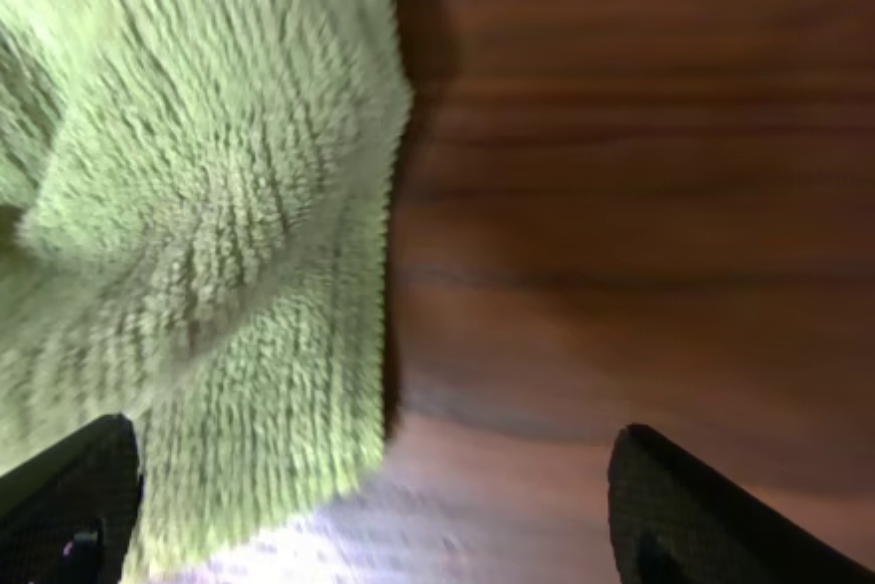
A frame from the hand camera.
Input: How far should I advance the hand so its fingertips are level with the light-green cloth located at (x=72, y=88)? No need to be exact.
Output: About 6 centimetres.
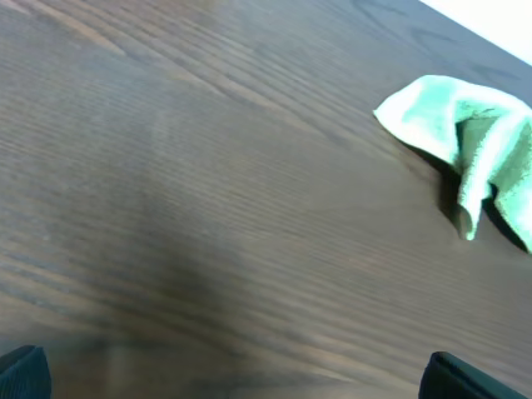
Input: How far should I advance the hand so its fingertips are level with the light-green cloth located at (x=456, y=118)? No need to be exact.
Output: About 31 centimetres.
